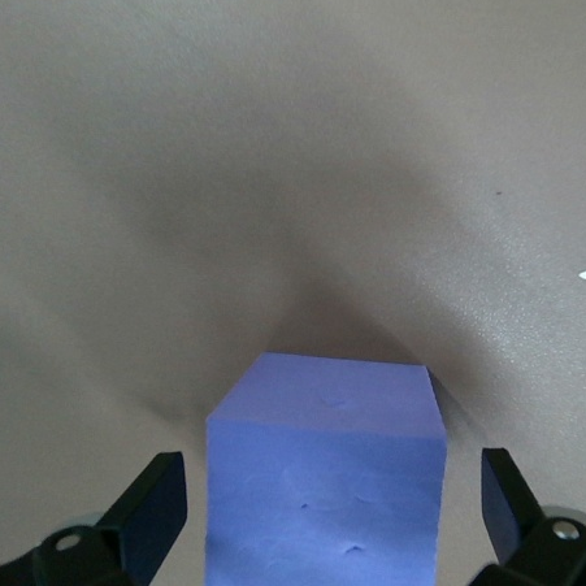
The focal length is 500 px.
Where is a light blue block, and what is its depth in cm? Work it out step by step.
Pixel: (328, 448)
Edges: (209, 469), (444, 472)
Span in pixels = sqrt((444 - 209)^2 + (472 - 469)^2) = 235 px
Physical span: about 5.8 cm
Distance = focal length * physical span / span in pixels = 500 * 5.8 / 235 = 12.3 cm
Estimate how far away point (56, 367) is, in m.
0.180
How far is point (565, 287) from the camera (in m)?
0.169
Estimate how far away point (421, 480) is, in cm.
12.1
